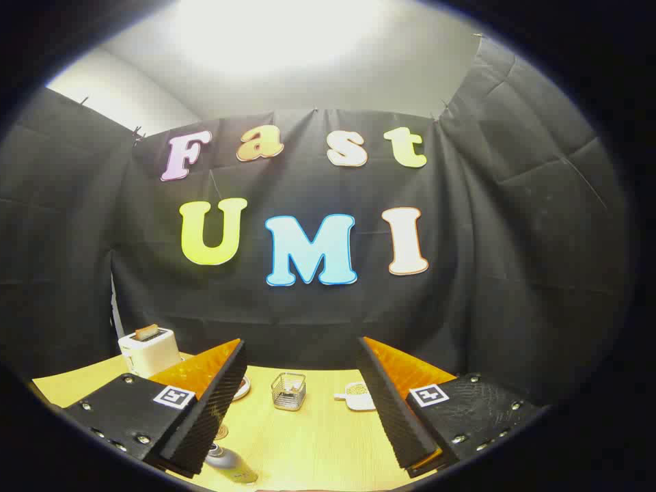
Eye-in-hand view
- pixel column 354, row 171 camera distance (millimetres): 888
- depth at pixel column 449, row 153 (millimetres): 868
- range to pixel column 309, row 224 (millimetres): 842
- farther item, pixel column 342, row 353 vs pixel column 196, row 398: pixel column 342, row 353
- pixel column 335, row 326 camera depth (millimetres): 778
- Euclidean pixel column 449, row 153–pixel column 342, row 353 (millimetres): 1107
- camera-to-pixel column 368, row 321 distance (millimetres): 782
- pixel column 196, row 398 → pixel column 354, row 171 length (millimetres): 950
